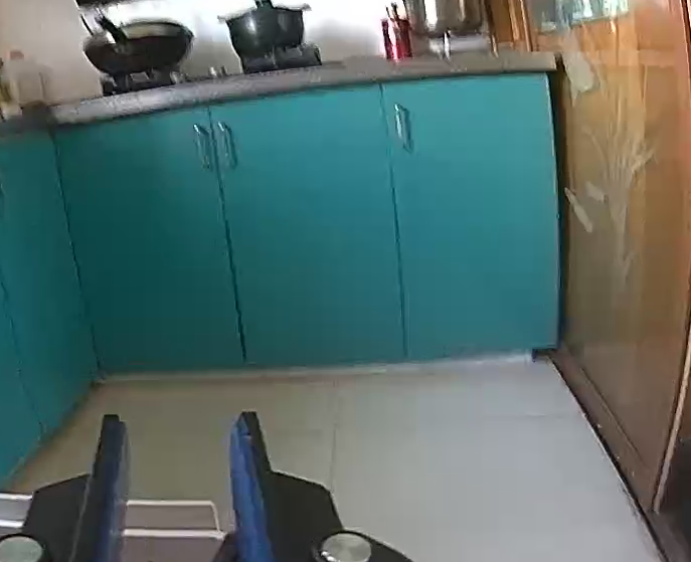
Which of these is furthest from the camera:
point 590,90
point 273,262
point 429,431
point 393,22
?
point 393,22

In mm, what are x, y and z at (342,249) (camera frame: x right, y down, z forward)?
(-7, -78, 1560)

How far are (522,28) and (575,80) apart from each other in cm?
45.0

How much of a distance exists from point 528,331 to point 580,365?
190 millimetres

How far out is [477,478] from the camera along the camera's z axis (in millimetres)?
1210

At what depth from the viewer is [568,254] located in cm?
153.4

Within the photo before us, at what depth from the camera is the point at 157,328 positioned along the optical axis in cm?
163.0

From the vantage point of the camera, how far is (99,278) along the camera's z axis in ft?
5.188

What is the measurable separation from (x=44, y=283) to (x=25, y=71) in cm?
95.8

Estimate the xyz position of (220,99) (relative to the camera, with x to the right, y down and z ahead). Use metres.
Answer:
(-0.291, -0.445, 1.445)

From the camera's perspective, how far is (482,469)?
1237 mm

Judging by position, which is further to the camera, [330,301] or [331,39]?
[331,39]

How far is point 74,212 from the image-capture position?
1528mm

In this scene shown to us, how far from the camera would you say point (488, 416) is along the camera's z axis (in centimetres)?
142.7

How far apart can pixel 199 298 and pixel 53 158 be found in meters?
0.537

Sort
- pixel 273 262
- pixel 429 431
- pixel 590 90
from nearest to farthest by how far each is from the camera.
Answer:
pixel 590 90
pixel 429 431
pixel 273 262

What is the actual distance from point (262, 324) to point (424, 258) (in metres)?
0.458

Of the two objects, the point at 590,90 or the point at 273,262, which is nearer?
the point at 590,90

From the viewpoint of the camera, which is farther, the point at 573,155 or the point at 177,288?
the point at 177,288

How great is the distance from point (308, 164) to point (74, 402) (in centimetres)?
86.2

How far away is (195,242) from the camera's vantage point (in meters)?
1.556

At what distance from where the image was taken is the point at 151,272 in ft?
5.182

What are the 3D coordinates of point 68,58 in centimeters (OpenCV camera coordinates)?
(-90.4, -76.7, 185.4)
